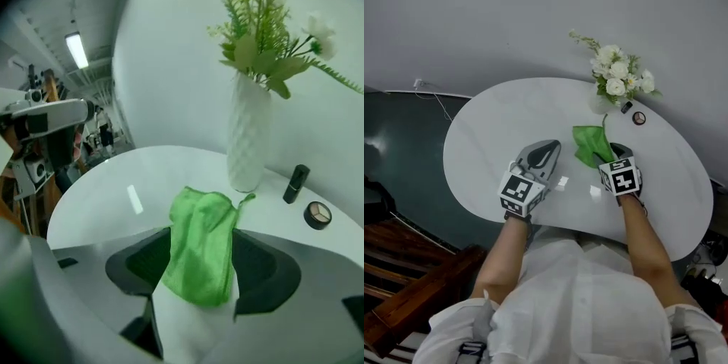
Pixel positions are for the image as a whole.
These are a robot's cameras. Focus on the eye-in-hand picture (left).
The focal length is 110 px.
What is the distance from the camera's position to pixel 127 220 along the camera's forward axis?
225 millimetres

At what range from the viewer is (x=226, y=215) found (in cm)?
17.4

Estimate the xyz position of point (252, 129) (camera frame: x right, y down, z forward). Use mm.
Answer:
(92, -70, 124)

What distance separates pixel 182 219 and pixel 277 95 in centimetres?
30.4

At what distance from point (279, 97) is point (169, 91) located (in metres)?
0.495

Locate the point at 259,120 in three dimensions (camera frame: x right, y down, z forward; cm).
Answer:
(9.8, -8.0, 11.5)

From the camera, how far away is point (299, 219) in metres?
0.127

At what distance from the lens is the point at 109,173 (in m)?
0.421

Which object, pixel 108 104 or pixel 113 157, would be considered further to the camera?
pixel 108 104

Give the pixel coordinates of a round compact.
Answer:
(317, 213)

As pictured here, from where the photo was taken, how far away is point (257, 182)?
182mm

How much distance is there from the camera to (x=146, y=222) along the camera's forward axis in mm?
211

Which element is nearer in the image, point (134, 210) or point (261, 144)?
point (261, 144)

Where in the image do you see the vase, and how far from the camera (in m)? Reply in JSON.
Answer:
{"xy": [250, 134], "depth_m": 0.130}

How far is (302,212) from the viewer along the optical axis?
0.431 feet

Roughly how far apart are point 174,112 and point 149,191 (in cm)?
43.6

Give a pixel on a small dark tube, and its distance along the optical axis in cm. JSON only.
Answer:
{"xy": [295, 183], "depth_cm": 13.0}

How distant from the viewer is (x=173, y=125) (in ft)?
1.920

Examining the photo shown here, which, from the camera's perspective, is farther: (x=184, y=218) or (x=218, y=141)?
(x=218, y=141)

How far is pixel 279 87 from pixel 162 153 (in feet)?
1.360
